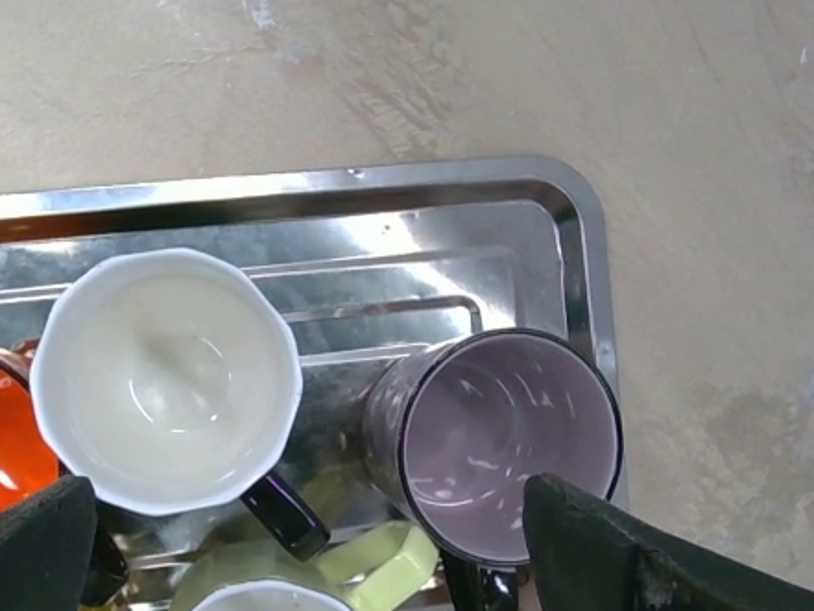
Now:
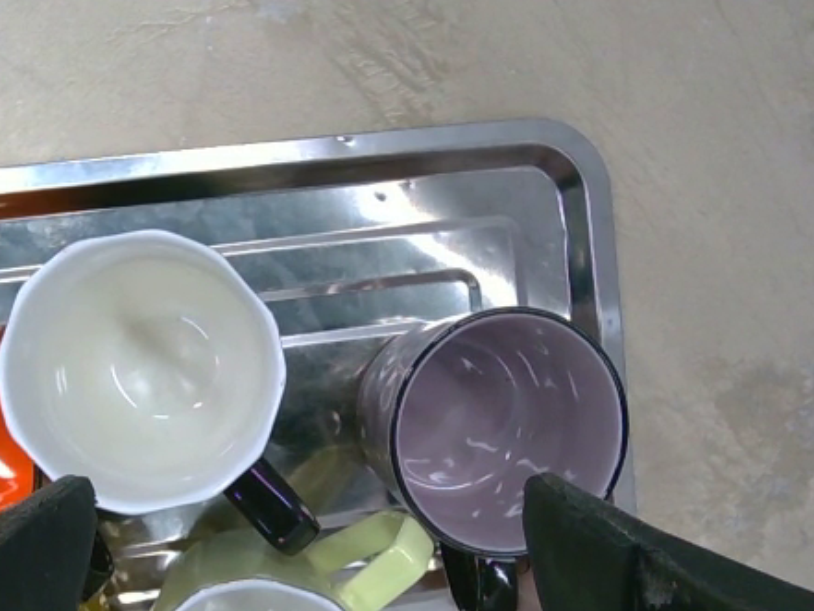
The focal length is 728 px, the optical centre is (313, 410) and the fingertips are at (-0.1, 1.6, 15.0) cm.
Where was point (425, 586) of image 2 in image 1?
[427, 600]
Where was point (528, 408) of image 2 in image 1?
[527, 427]
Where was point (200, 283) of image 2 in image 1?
[219, 302]
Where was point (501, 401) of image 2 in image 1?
[500, 421]
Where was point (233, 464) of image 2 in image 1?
[249, 471]
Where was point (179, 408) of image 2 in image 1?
[194, 423]
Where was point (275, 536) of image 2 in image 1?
[288, 540]
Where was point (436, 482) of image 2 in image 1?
[439, 499]
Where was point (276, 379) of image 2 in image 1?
[292, 392]
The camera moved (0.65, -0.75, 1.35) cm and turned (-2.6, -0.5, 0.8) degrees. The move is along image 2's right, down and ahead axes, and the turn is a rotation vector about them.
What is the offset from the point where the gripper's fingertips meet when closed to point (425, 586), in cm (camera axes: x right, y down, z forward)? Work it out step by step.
In image 1: (427, 600)
Lens distortion: small
Corrected for the turn = (427, 600) rotated by (2.6, 0.5, -0.8) degrees = (435, 564)
Parallax in y = 564 - 586 = -22 px
Pixels from centre = 564 - 410 = 154 px
Depth = (focal length * move down - pixels from centre * move ahead) / parallax = (728 * (-0.75) - 154 * 1.35) / (-22) = (-546 - 207.9) / (-22) = -753.9 / (-22) = 34.3 cm
Right of the camera = (x - centre x) * depth / focal length = (425 - 313) * 34.3 / 728 = 5.3 cm
Down from the camera = (y - centre y) * depth / focal length = (586 - 410) * 34.3 / 728 = 8.3 cm
From the fingertips = (right, down, depth) - fingertips = (5.3, 8.3, 34.3) - (-0.1, 1.6, 15.0) = (5.4, 6.7, 19.3) cm
Between the fingers? no
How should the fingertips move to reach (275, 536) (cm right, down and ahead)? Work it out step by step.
In image 1: (288, 540)
Lens distortion: small
Corrected for the turn = (288, 540) rotated by (2.6, 0.5, -0.8) degrees = (296, 506)
Parallax in y = 506 - 536 = -30 px
Pixels from centre = 506 - 410 = 96 px
Depth = (focal length * move down - pixels from centre * move ahead) / parallax = (728 * (-0.75) - 96 * 1.35) / (-30) = (-546 - 129.6) / (-30) = -675.6 / (-30) = 22.5 cm
Right of the camera = (x - centre x) * depth / focal length = (275 - 313) * 22.5 / 728 = -1.2 cm
Down from the camera = (y - centre y) * depth / focal length = (536 - 410) * 22.5 / 728 = 3.9 cm
From the fingertips = (right, down, depth) - fingertips = (-1.2, 3.9, 22.5) - (-0.1, 1.6, 15.0) = (-1.1, 2.3, 7.5) cm
Between the fingers? no
